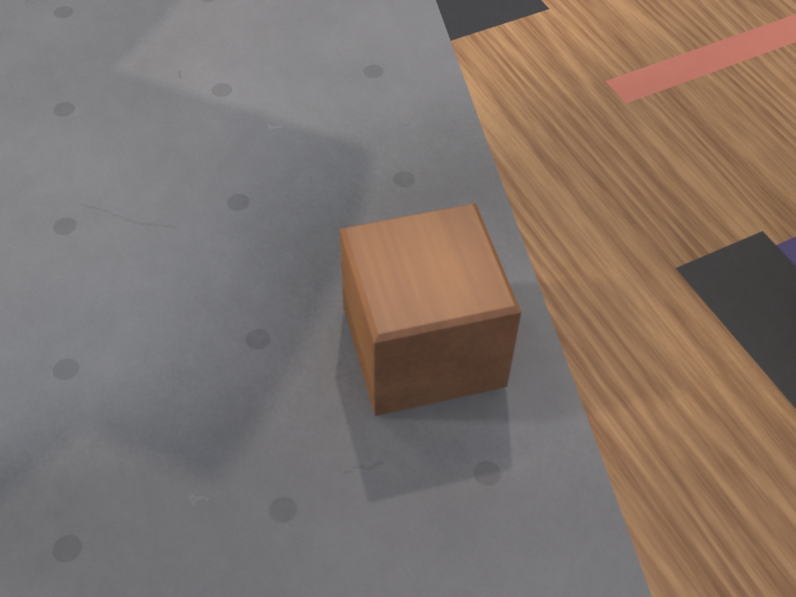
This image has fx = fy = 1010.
Find the distance between the spot at (x=68, y=432) and the camera.
(1) 14.3cm
(2) 8.2cm
(3) 24.8cm
-> (3) 24.8cm
Find the distance between the cube located at (x=428, y=308) and the camera.
(1) 4.9cm
(2) 10.6cm
(3) 49.4cm
(4) 22.9cm
-> (4) 22.9cm
Find the distance between the spot at (x=465, y=384) and the camera.
(1) 54.4cm
(2) 25.0cm
(3) 11.5cm
-> (2) 25.0cm
